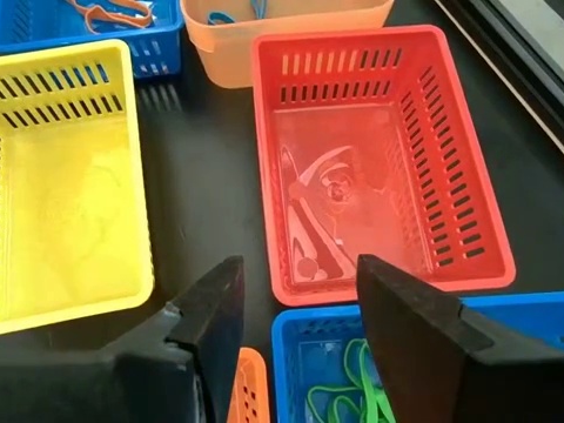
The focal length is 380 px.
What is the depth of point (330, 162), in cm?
25.4
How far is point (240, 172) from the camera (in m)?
0.255
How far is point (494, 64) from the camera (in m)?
0.282
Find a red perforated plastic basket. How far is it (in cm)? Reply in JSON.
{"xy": [449, 153], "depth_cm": 21.5}
